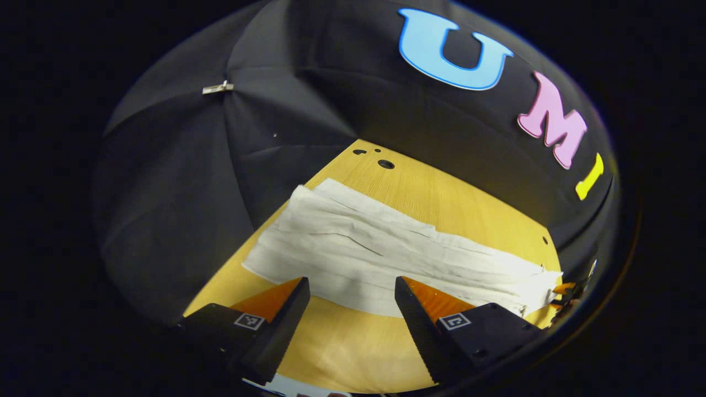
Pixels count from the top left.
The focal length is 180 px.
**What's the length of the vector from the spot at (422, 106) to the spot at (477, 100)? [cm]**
16.1 cm.

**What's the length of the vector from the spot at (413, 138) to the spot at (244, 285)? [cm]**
60.8 cm.

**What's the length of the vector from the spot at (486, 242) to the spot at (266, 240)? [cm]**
50.6 cm.

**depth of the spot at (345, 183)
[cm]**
41.3 cm.

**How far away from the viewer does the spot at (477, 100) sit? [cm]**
29.2 cm.

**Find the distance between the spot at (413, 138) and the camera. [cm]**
52.6 cm.

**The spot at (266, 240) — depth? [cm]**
23.8 cm.

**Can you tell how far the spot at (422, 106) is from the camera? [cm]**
39.4 cm.

